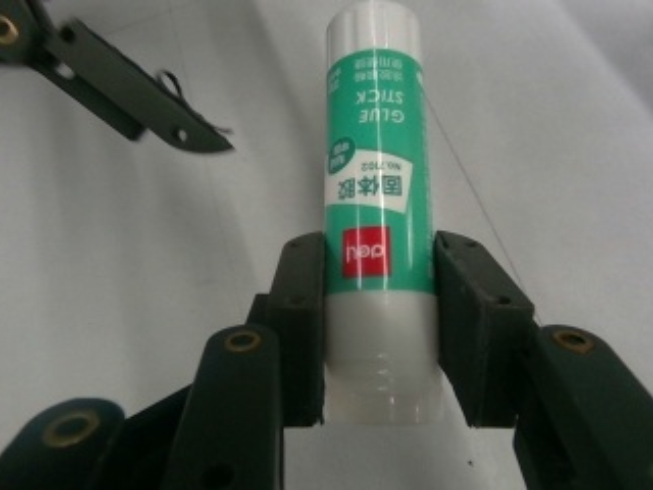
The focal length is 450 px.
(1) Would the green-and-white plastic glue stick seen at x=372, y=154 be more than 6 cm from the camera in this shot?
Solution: yes
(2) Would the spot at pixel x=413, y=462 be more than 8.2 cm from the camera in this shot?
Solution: yes
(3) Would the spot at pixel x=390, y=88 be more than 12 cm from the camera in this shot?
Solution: no
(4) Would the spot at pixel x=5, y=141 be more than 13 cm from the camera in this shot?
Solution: yes
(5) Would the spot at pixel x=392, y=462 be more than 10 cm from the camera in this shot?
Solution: yes
